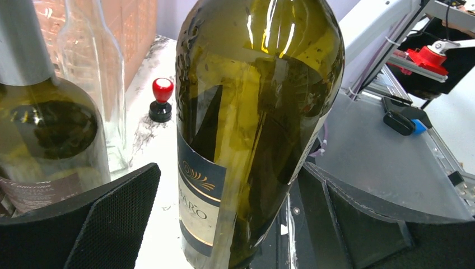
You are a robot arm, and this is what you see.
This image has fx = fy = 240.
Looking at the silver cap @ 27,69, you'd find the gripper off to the right in this shot.
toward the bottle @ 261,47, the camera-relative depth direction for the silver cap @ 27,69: closer
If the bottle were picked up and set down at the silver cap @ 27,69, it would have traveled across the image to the left.
